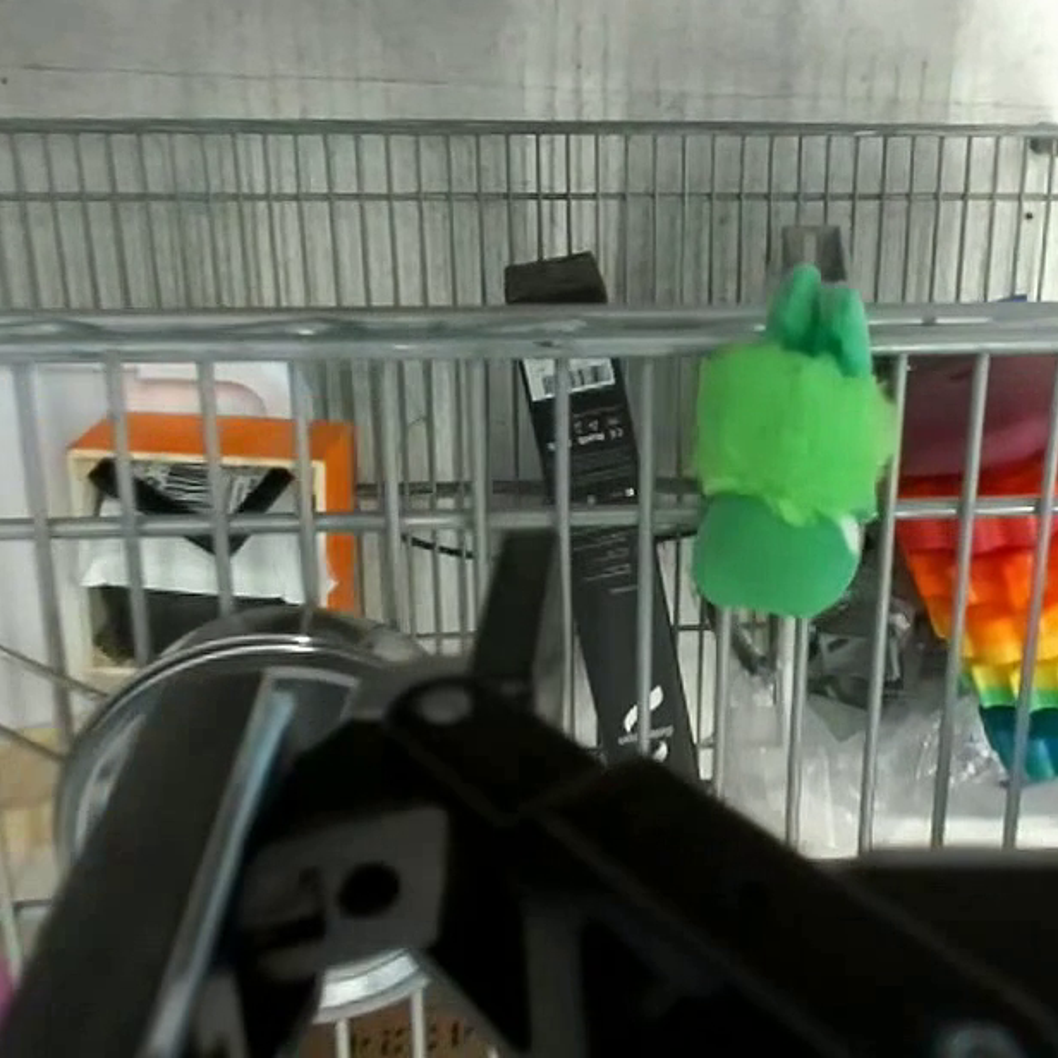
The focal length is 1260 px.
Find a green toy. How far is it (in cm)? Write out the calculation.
Location: (787, 425)
Edge pixels: (784, 616), (806, 261)
Apparent size = √((806 − 784)² + (616 − 261)²) = 356 px
Actual size ≈ 9.2 cm
Depth = focal length × actual size / apparent size = 1260 × 9.2 / 356 = 32.6 cm
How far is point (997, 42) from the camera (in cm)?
99.6
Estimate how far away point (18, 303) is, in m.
0.977
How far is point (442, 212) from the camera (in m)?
0.983
